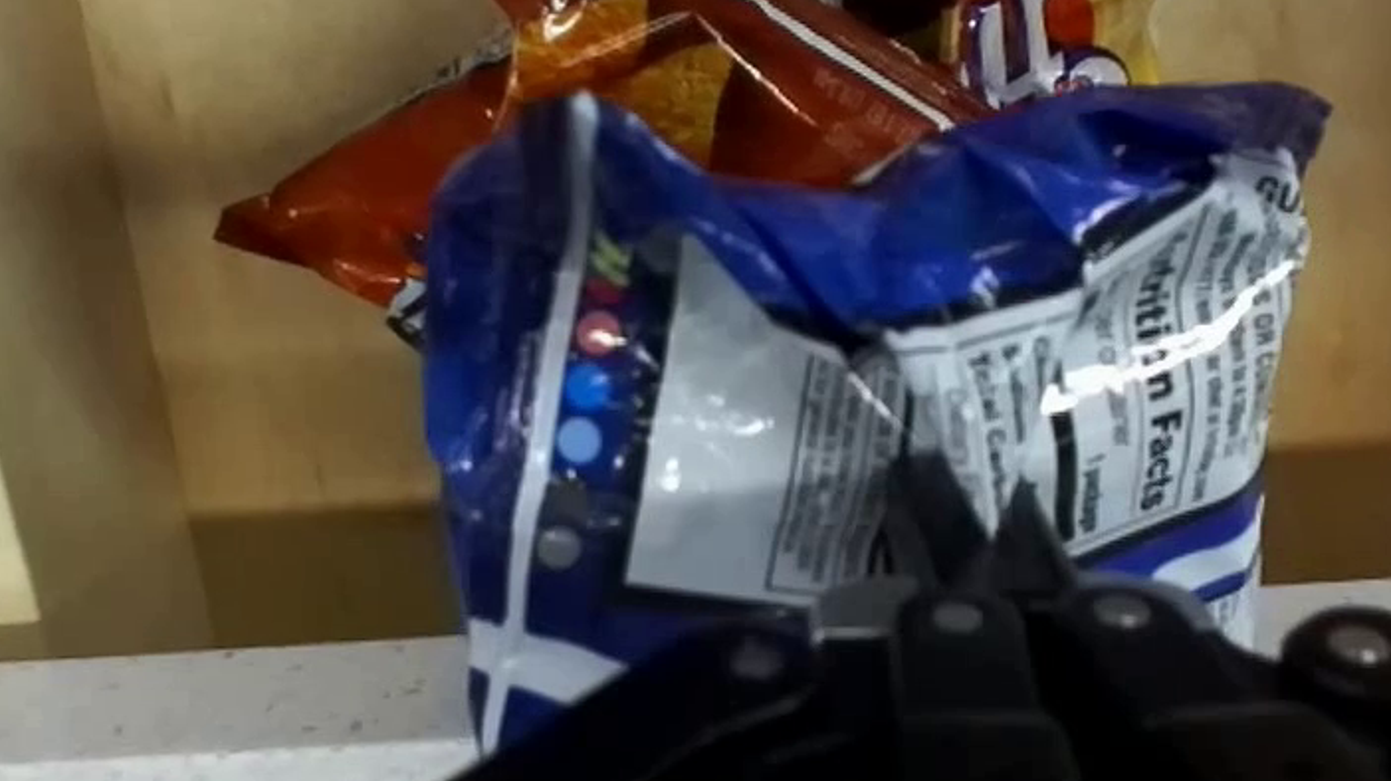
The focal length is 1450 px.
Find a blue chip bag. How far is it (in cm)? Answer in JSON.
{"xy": [712, 337], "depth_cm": 15.3}
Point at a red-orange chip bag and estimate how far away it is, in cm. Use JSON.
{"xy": [650, 14], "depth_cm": 29.1}
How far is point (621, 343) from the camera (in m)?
0.154
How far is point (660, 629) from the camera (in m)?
0.165
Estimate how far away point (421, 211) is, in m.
0.320
